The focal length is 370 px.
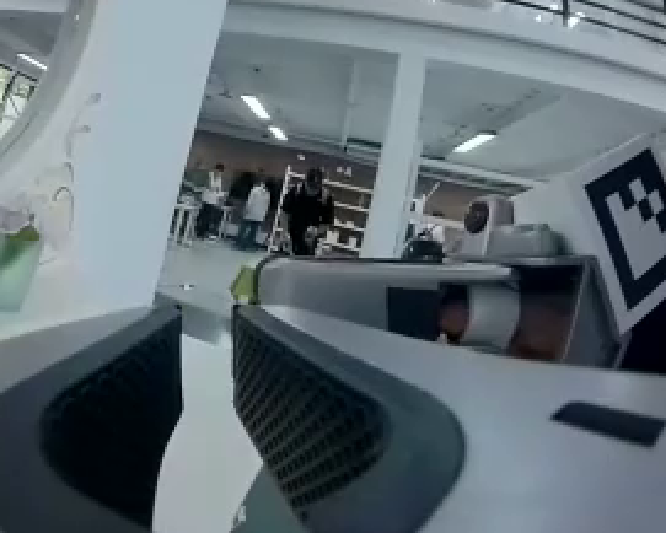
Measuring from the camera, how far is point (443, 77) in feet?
9.608

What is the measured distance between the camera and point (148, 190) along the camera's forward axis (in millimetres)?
821

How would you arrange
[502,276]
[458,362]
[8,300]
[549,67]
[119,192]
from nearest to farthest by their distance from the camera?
[458,362] → [502,276] → [8,300] → [119,192] → [549,67]

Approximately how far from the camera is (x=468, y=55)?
2577 millimetres

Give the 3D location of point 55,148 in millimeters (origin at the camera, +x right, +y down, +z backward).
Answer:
(-396, -145, -417)

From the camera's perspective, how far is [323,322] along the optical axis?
0.109 metres

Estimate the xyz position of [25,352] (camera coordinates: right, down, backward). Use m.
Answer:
(-0.065, 0.025, -0.069)

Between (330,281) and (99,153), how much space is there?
595mm

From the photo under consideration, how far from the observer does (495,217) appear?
0.629 ft

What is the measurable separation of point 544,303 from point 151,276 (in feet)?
3.473

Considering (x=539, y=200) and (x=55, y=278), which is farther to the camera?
(x=55, y=278)

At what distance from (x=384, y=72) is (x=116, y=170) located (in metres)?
3.016

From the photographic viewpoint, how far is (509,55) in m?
2.594

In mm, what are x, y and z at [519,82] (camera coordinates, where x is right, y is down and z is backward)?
(1612, -1355, -2784)

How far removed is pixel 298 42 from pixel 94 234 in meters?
2.722

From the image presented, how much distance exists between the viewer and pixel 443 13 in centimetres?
249.6

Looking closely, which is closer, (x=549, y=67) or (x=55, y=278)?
(x=55, y=278)

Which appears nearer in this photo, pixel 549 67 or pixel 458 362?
pixel 458 362

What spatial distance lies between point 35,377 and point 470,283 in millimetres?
139

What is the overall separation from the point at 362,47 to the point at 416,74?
18.98 inches

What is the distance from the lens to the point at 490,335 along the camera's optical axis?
0.153 m

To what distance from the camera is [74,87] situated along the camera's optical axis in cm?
40.3

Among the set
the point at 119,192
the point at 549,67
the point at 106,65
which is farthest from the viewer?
the point at 549,67
